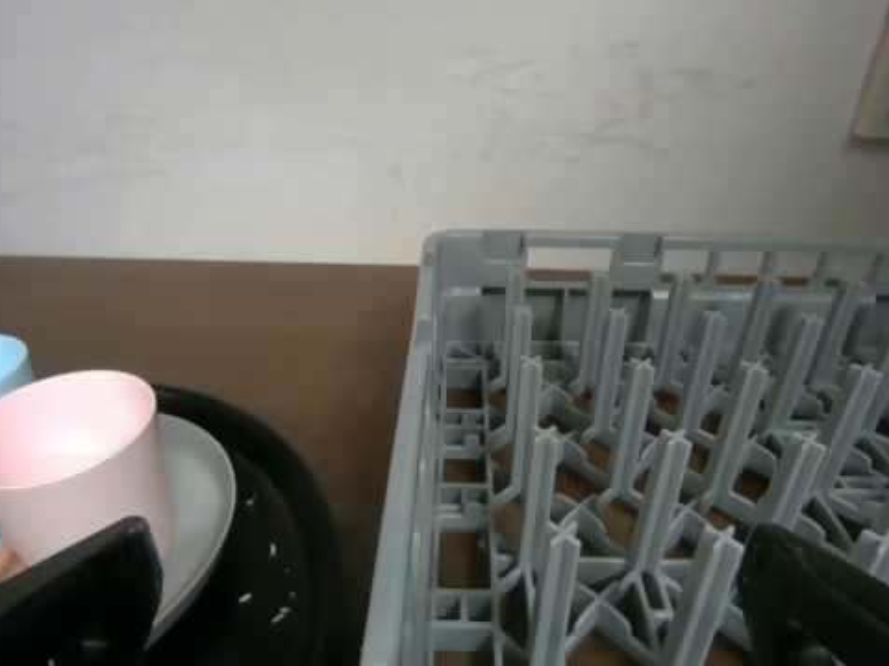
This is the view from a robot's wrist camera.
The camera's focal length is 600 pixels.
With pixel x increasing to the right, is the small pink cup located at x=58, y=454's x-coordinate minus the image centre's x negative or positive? Negative.
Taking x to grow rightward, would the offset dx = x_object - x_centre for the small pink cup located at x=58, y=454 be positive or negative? Negative.
